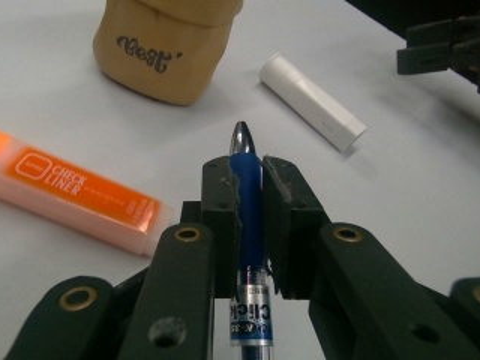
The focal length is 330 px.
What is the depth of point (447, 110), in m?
0.342
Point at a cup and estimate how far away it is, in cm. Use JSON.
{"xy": [167, 45], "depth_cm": 18.1}
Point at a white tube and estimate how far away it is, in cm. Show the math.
Pixel: (314, 101)
Endpoints: (264, 63), (354, 140)
Apparent size = sqrt((354 - 264)^2 + (140 - 63)^2) = 118 px
Real size ≈ 8.9 cm
Depth = focal length * real size / apparent size = 330 * 8.9 / 118 = 24.9 cm
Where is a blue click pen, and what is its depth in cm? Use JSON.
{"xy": [248, 218], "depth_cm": 9.5}
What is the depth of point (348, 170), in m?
0.229
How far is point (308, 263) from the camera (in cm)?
8.0
